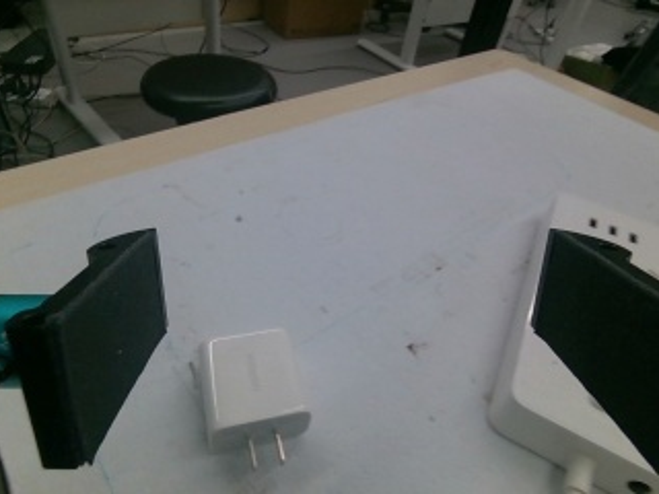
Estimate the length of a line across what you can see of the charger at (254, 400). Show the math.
Physical size ≈ 5.2 cm
Edges: (244, 333), (261, 443)
Apparent size = sqrt((261 - 244)^2 + (443 - 333)^2) = 111 px
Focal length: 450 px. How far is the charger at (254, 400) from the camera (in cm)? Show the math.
Depth = focal length * physical size / apparent size = 450 * 5.2 / 111 = 21.1 cm
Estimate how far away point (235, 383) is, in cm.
20.8
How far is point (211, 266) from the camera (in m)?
0.297
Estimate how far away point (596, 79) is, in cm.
198.0
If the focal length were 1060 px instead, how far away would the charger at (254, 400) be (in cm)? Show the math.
Depth = focal length * physical size / apparent size = 1060 * 5.2 / 111 = 49.7 cm
